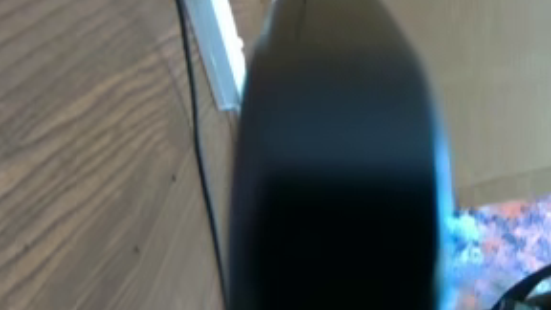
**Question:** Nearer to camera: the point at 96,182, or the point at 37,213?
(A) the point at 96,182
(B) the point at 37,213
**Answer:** B

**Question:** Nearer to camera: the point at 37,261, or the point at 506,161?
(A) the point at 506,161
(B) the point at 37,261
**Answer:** B

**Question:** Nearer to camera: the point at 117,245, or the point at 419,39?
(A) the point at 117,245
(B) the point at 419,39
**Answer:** A

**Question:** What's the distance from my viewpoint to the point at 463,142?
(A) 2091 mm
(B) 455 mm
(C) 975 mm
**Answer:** C

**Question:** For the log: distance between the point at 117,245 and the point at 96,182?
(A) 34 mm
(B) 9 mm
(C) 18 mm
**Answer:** A

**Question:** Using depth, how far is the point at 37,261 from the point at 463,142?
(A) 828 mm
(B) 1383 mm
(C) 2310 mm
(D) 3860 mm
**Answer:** A

